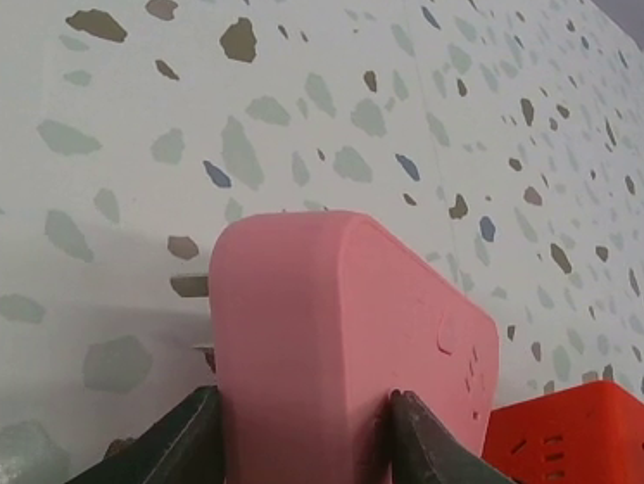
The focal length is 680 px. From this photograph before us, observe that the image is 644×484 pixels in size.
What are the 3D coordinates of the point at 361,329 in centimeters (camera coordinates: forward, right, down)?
(13.5, 0.8, 1.8)

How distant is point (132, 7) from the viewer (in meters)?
0.224

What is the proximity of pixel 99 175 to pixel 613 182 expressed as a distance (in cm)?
39.8

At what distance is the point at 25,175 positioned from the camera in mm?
174

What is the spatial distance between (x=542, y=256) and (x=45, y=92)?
26.1 centimetres

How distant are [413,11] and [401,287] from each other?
0.808ft

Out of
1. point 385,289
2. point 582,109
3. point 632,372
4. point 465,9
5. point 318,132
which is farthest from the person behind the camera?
point 582,109

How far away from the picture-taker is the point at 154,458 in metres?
0.097

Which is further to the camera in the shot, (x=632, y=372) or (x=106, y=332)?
(x=632, y=372)

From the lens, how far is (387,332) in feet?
0.491

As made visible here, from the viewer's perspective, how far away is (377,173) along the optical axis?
0.282 meters

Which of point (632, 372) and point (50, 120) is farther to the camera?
point (632, 372)

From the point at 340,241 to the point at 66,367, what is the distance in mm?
78

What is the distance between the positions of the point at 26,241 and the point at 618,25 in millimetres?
698

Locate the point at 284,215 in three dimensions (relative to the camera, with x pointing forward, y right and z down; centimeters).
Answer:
(13.8, -0.8, -0.5)

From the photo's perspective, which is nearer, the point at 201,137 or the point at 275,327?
the point at 275,327

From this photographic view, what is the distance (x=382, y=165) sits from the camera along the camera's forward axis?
11.29 inches

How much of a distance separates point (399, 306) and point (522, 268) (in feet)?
0.643

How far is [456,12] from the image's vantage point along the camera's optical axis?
0.403 metres

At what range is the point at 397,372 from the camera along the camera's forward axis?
15.4 cm

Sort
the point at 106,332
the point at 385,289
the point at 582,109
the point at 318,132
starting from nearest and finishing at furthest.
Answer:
the point at 385,289
the point at 106,332
the point at 318,132
the point at 582,109

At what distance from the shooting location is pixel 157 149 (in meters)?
0.207

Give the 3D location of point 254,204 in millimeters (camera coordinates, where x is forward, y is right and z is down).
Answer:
(226, -22, -12)
